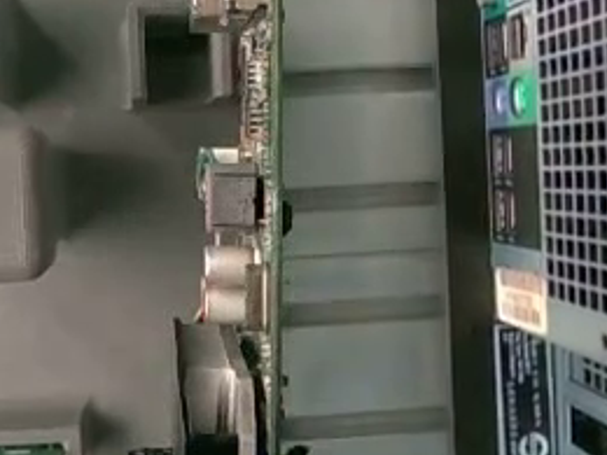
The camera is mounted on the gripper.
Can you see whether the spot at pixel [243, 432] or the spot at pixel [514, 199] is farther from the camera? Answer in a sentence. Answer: It would be the spot at pixel [514, 199].
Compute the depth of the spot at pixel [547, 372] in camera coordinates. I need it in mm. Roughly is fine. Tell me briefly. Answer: About 322 millimetres from the camera.
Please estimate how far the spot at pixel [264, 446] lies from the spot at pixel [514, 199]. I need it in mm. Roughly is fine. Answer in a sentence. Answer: That's roughly 183 millimetres.
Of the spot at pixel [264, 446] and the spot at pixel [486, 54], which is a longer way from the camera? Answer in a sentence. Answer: It would be the spot at pixel [486, 54].
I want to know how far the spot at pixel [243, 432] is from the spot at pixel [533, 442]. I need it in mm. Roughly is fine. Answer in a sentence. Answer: It's about 210 millimetres.
